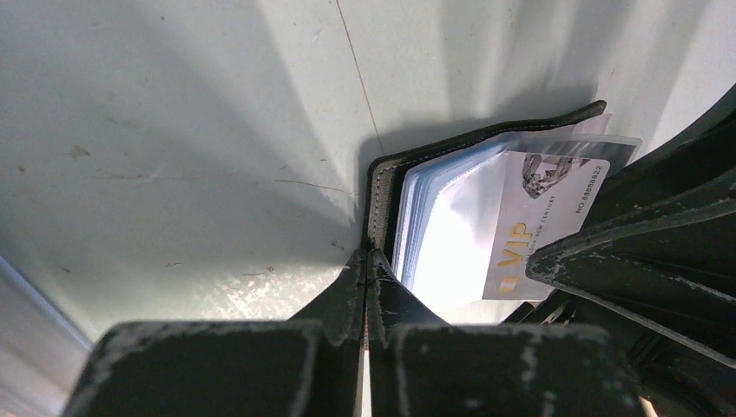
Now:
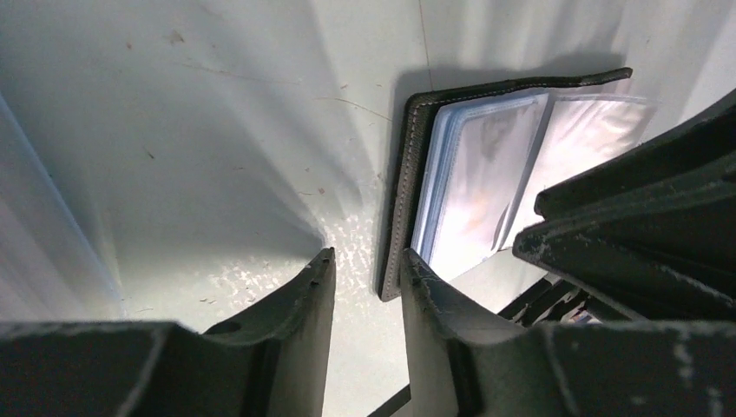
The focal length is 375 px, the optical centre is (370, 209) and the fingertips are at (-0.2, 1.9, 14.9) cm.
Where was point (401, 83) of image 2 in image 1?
[349, 154]
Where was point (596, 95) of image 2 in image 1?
[570, 135]
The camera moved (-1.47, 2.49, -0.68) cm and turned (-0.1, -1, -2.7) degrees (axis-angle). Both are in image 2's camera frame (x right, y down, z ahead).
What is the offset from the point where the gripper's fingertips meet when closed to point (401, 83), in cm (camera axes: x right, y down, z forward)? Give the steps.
Match in image 1: (349, 154)
Lens distortion: small
With the camera's turn undone = (349, 154) rotated by (0.1, 1, 2.7) degrees = (358, 153)
Disparity in y = 153 - 83 = 70 px
Pixels from centre = 153 - 209 = -56 px
Depth = (focal length * move down - pixels from centre * move ahead) / disparity = (375 * 2.49 - (-56) * (-0.68)) / 70 = (933.75 - 38.08) / 70 = 895.67 / 70 = 12.8 cm
Right of the camera = (x - centre x) * depth / focal length = (401 - 370) * 12.8 / 375 = 1.1 cm
Down from the camera = (y - centre y) * depth / focal length = (83 - 209) * 12.8 / 375 = -4.3 cm
Offset = (right, down, depth) - fingertips = (1.1, -4.3, 12.8) - (-0.2, 1.9, 14.9) = (1.3, -6.2, -2.1) cm
Between the fingers? no
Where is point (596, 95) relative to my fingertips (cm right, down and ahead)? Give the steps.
Match in image 1: (570, 135)
Lens distortion: small
With the camera's turn undone = (570, 135) rotated by (0.1, 1, 2.7) degrees = (582, 143)
Disparity in y = 143 - 95 = 48 px
Pixels from centre = 143 - 209 = -66 px
Depth = (focal length * move down - pixels from centre * move ahead) / disparity = (375 * 2.49 - (-66) * (-0.68)) / 48 = (933.75 - 44.88) / 48 = 888.87 / 48 = 18.5 cm
Right of the camera ~ 11.3 cm
Down from the camera ~ -5.6 cm
Offset = (right, down, depth) - fingertips = (11.3, -5.6, 18.5) - (-0.2, 1.9, 14.9) = (11.5, -7.5, 3.6) cm
Between the fingers? no
